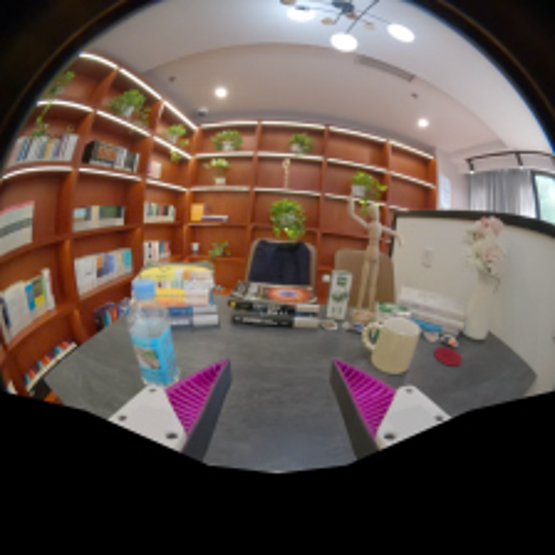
### Locate the grey table and estimate the distance from the camera (centimeters).
[273, 397], 28.7cm

